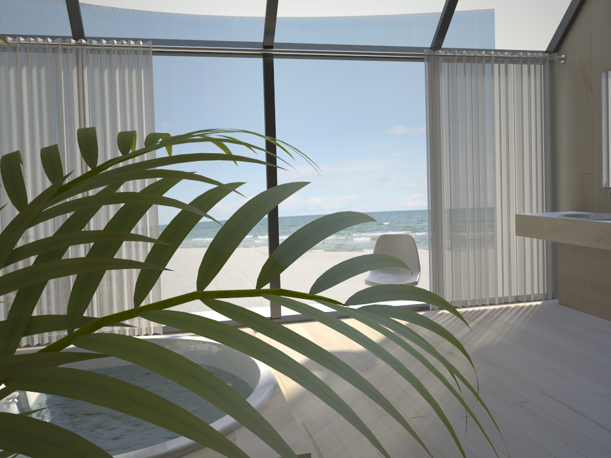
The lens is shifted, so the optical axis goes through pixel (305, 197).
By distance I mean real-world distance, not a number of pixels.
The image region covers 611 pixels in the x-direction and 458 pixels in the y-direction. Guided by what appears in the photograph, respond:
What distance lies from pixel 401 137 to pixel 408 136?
179 mm

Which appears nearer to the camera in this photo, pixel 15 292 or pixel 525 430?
pixel 525 430

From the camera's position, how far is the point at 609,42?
3963 mm

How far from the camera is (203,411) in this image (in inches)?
98.3

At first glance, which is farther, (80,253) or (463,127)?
(463,127)

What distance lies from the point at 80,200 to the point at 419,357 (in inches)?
10.0

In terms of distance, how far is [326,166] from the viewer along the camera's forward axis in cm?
1448

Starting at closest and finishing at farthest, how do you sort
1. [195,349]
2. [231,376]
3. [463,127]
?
[231,376]
[195,349]
[463,127]

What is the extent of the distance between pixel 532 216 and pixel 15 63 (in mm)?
3885

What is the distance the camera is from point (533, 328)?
3753 millimetres

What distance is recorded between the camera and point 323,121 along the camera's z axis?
47.4ft

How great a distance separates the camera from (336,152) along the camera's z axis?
14.5m

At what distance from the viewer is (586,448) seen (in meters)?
2.10

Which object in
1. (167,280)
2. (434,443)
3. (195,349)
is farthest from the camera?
(167,280)

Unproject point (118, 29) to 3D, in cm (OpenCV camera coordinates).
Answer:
(-466, -419, 1317)

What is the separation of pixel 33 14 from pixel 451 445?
13.1 metres

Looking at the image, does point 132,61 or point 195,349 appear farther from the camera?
point 132,61

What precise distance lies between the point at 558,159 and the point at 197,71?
1111cm

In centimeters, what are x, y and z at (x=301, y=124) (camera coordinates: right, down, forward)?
(-11, -198, 1441)

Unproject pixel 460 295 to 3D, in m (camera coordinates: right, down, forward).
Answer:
(1.25, 0.79, 4.27)

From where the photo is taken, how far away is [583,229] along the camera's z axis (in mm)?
3570

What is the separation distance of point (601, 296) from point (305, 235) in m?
4.24

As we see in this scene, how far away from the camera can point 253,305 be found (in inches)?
566
